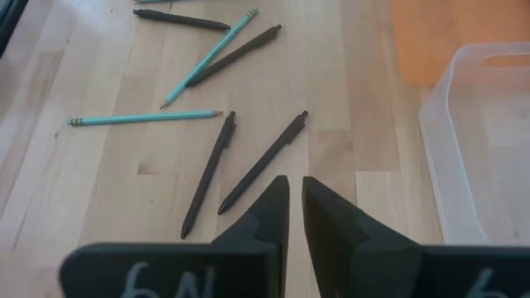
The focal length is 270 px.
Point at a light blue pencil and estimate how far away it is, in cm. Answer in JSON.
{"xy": [171, 96], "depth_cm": 32.4}
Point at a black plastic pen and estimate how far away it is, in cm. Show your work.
Location: (266, 37)
Opposite edges: (187, 86), (281, 27)
Span in the image = sqrt((281 - 187)^2 + (86 - 27)^2) = 111 px
Physical span: about 14.7 cm
Distance from the camera = focal length * physical span / span in the image = 270 * 14.7 / 111 = 35.8 cm
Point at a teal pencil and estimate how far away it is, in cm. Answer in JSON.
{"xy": [194, 114], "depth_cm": 31.3}
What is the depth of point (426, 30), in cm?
34.1
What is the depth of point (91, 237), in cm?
27.1
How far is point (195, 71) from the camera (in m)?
0.336
